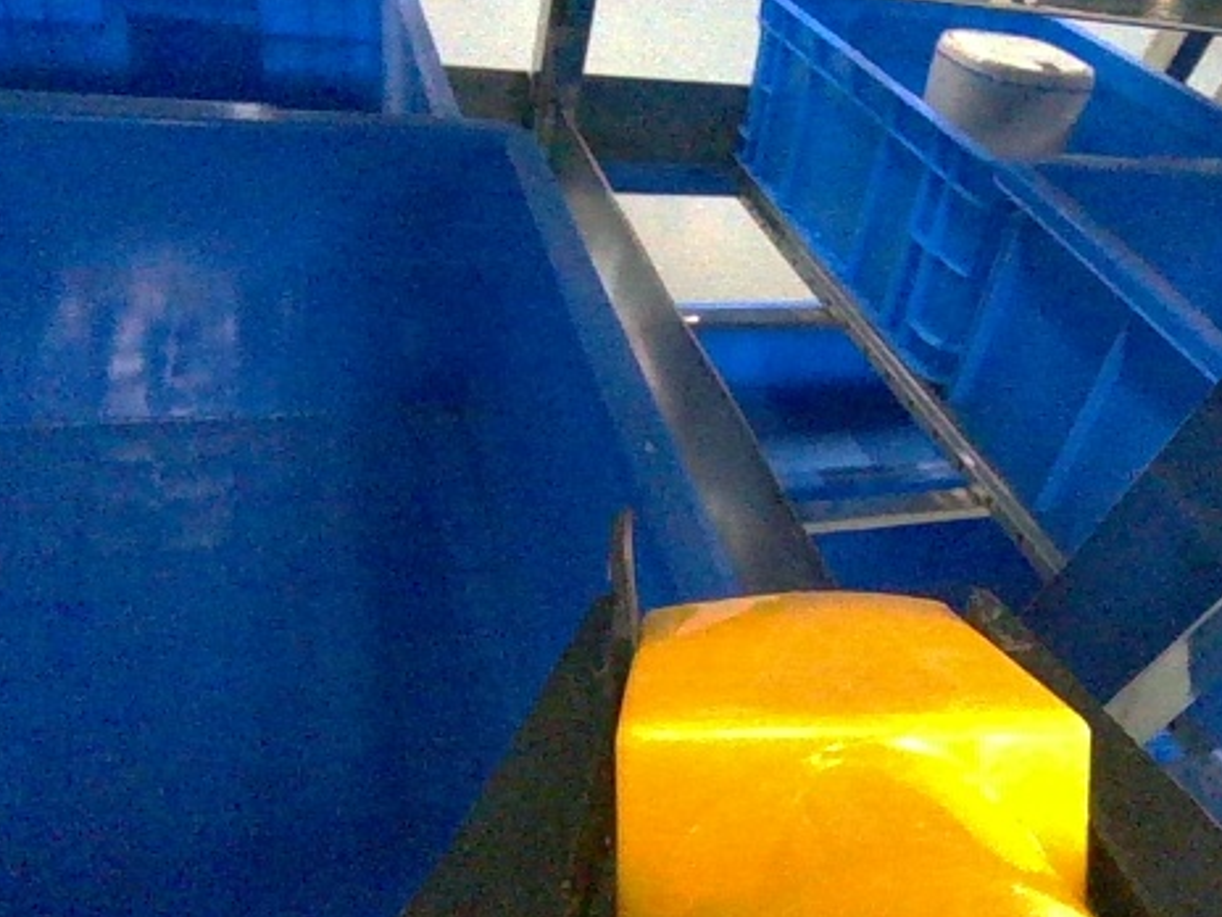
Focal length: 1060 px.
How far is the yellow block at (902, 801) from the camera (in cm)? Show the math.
Actual size: about 3.1 cm
Edges: (617, 801), (1089, 801)
Size in the image = 1089 - 617 = 472 px
Distance from the camera = focal length * actual size / size in the image = 1060 * 3.1 / 472 = 7.0 cm
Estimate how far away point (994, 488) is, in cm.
67.7
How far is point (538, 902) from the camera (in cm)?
6.3
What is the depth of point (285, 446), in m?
0.545
